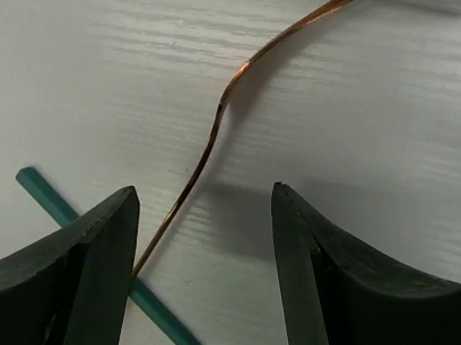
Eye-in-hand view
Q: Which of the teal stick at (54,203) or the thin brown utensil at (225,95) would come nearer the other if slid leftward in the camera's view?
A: the thin brown utensil
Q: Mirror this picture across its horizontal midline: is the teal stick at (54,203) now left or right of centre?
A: left
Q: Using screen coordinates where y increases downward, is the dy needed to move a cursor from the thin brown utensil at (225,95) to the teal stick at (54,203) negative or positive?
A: positive
